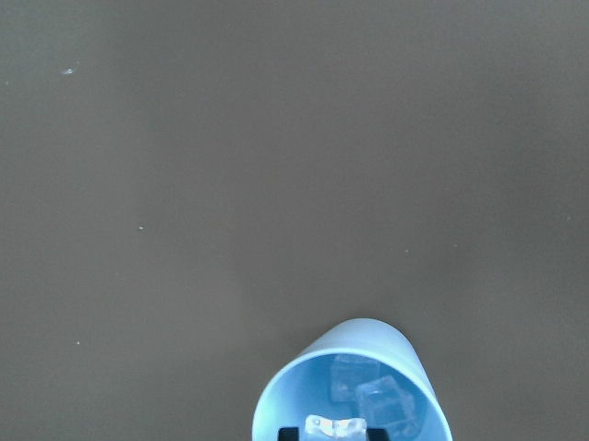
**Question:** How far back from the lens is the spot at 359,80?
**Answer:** roughly 235 mm

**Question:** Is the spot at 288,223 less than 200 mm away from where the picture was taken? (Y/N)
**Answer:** N

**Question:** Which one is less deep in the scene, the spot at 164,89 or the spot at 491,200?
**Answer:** the spot at 491,200

